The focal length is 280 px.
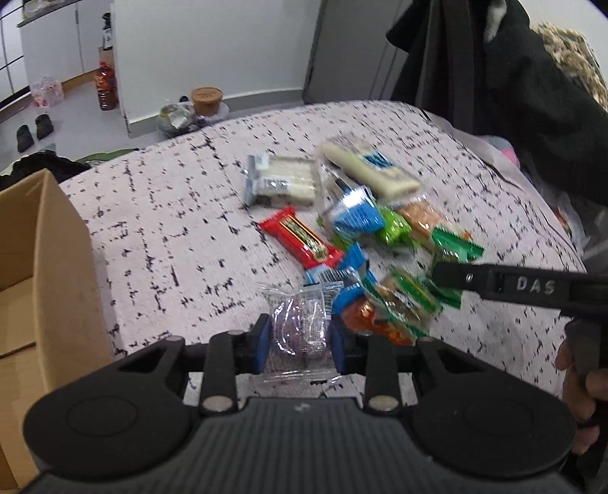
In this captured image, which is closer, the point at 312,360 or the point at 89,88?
the point at 312,360

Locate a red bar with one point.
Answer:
(300, 238)

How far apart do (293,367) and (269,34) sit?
1402mm

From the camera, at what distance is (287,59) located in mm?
1176

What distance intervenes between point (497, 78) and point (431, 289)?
0.399 meters

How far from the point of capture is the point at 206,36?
0.898 metres

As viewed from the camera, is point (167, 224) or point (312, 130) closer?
point (167, 224)

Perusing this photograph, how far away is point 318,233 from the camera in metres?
0.259

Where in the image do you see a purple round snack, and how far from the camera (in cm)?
(300,327), 14.1 cm

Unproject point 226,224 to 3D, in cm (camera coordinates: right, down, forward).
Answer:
(-6.8, -2.6, 24.9)

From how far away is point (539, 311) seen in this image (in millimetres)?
233

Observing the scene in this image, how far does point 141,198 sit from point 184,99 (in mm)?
1087

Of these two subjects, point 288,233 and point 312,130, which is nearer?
point 288,233

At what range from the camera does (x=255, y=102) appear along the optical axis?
50.45 inches

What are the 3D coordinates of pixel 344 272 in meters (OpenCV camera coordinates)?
(0.032, 0.014, 0.205)

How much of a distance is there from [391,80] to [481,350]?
42.29 inches

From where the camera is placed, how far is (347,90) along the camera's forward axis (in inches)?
44.65

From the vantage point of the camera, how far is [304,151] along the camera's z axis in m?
0.327

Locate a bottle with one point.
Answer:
[106,86]

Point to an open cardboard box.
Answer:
[42,274]

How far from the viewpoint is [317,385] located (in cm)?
17.4
